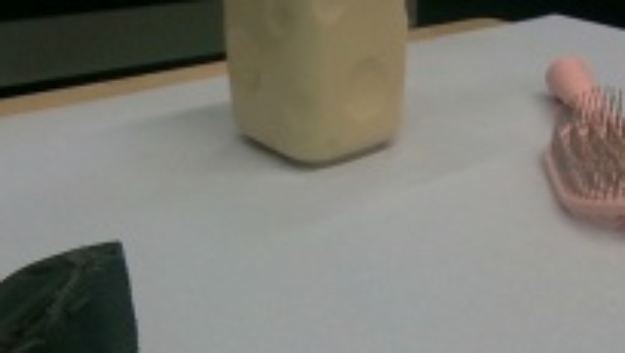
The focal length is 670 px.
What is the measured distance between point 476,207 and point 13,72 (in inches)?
64.30

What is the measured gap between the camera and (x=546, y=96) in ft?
1.633

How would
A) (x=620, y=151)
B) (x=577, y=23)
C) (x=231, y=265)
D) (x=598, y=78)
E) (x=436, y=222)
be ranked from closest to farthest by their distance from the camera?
(x=231, y=265) → (x=436, y=222) → (x=620, y=151) → (x=598, y=78) → (x=577, y=23)

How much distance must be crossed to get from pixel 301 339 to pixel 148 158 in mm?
187

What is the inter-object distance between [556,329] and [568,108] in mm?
262

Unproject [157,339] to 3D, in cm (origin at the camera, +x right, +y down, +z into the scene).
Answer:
(-5.5, 5.9, 24.5)

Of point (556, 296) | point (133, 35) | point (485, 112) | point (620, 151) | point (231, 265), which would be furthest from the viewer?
point (133, 35)

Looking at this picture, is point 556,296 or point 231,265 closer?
point 556,296

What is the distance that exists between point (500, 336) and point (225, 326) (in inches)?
4.08

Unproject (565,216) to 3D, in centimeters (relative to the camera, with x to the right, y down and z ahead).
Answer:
(12.8, 2.0, 32.4)

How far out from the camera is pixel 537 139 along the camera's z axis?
417 millimetres

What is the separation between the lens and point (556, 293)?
0.863 ft

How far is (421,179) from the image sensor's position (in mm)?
365

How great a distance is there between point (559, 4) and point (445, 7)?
376mm

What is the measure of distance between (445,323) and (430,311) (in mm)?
10

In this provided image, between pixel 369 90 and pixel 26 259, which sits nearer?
pixel 26 259

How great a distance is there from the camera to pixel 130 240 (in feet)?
1.016

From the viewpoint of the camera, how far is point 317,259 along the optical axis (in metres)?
0.292

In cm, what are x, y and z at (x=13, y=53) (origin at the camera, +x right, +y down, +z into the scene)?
(-70.1, -28.5, 172.3)

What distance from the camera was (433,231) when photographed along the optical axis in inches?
12.32

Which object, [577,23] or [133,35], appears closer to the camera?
[577,23]

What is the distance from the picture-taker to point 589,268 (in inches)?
11.03

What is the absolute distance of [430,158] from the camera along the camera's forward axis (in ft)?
1.284
